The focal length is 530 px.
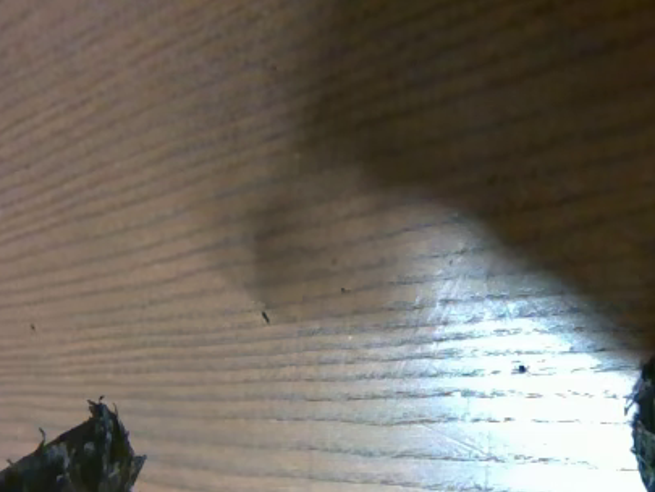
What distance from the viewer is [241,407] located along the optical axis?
13.6 centimetres

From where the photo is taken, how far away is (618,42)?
74 millimetres

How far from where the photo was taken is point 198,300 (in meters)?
0.132

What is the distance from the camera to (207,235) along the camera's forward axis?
0.124m

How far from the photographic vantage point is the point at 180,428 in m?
0.151

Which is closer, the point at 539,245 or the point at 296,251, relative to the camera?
the point at 539,245

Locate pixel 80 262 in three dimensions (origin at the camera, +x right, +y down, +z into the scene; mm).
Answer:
(-67, 5, 149)

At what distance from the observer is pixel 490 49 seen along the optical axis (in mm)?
83

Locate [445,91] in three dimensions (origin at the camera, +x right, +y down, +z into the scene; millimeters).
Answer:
(20, -26, 89)

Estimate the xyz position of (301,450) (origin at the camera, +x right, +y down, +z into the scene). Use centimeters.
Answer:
(-0.6, 5.1, 13.1)

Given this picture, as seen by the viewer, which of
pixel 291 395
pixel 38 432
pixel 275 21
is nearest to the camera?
pixel 275 21

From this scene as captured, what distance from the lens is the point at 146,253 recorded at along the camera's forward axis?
135mm

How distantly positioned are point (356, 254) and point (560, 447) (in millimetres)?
55

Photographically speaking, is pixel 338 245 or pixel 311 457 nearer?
pixel 338 245

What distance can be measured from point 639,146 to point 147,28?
0.098 meters

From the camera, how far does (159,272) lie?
135 mm

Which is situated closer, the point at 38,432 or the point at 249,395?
the point at 249,395

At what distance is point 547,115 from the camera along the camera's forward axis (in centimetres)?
8.2

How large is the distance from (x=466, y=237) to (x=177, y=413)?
9.9 centimetres

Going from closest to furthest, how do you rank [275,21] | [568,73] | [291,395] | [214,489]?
[568,73] < [275,21] < [291,395] < [214,489]

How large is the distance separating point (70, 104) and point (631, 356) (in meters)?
0.134

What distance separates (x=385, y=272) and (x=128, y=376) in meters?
0.090

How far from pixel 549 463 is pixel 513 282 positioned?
3.9 centimetres
